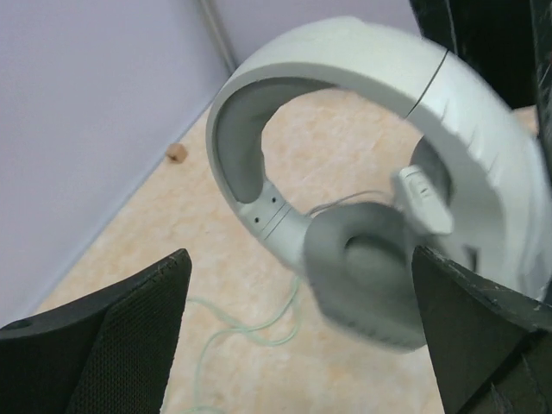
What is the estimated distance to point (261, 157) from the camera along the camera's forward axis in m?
0.255

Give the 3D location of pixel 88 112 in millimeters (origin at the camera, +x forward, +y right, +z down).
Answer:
(720, -349, -176)

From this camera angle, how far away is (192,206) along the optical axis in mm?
725

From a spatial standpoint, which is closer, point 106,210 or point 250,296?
point 250,296

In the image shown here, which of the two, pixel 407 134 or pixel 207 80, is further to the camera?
pixel 207 80

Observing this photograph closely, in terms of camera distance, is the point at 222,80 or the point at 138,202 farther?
the point at 222,80

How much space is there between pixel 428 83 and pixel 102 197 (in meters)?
0.760

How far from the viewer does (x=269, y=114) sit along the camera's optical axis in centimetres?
20.3

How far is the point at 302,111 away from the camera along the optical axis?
816 mm

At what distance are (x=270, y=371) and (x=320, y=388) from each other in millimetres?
70

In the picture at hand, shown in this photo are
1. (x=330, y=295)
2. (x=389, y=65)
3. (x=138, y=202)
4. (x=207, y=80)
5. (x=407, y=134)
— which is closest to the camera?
(x=389, y=65)

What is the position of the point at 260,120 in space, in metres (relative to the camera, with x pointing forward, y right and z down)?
(0.210, -0.009, -0.048)

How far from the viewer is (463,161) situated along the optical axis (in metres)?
0.134

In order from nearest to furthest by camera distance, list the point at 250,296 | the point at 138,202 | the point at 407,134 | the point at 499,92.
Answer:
the point at 499,92 < the point at 250,296 < the point at 407,134 < the point at 138,202

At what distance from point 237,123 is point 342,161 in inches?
19.44

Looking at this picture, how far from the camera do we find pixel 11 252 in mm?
657

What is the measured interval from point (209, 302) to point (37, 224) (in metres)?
0.353

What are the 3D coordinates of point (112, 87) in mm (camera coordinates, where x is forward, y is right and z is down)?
(749, -318, -233)

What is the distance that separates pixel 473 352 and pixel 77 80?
2.529 ft

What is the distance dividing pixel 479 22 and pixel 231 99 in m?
0.138

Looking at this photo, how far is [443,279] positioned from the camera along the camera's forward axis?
11.5 cm

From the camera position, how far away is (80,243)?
74.9 cm

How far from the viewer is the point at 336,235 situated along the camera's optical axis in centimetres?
24.8
